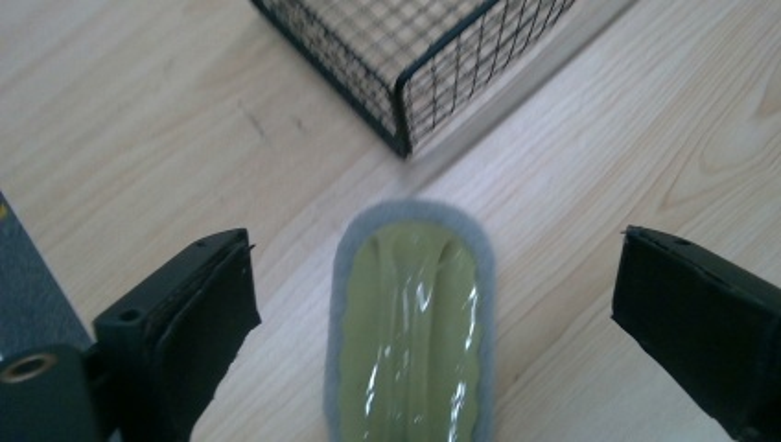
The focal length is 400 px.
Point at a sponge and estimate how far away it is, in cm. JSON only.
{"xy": [411, 332], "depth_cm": 18.2}
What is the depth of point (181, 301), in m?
0.07
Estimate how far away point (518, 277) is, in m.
0.21
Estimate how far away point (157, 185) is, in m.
0.24
